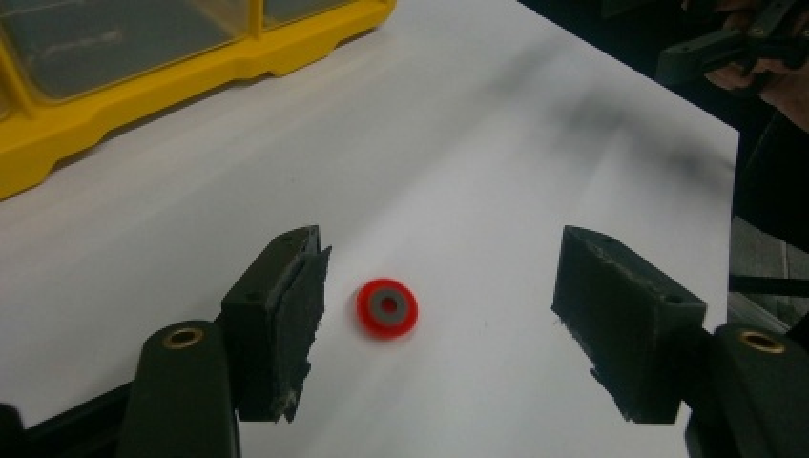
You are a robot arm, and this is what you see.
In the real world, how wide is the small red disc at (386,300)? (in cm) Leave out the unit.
2.8
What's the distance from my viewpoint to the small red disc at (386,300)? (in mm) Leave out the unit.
194
